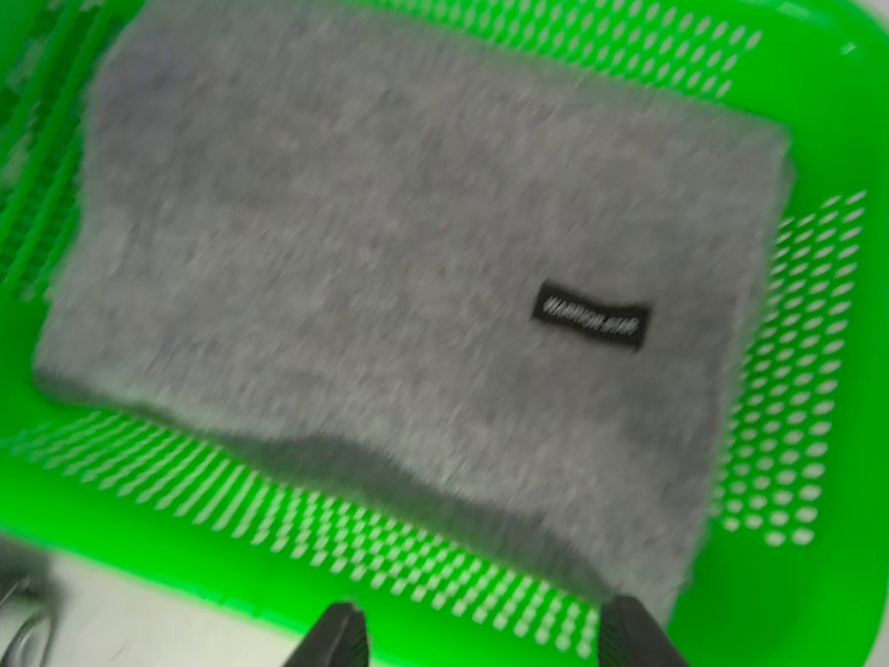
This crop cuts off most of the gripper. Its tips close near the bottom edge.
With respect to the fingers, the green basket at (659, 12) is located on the right.
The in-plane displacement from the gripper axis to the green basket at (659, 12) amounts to 7.5 centimeters to the right and 10.9 centimeters up.
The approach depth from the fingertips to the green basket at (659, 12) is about 18.7 centimeters.
